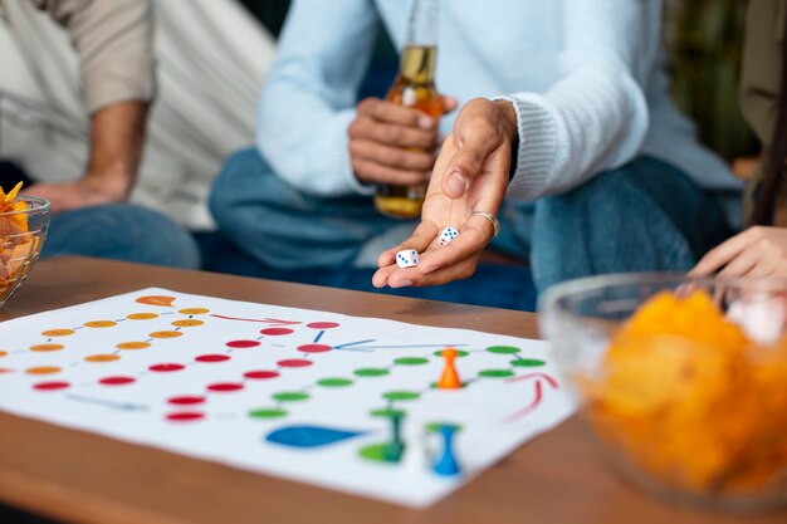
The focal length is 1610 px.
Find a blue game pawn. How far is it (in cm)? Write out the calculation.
Pixel: (448, 454)
Edge pixels: (446, 424), (446, 475)
Size in pixels = 475 − 424 = 51 px
Actual size ≈ 3.6 cm
Distance from the camera = focal length × actual size ÷ size in pixels = 1610 × 3.6 ÷ 51 = 113.6 cm
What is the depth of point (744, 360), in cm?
107.2
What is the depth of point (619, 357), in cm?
108.4
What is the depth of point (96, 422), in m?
1.20
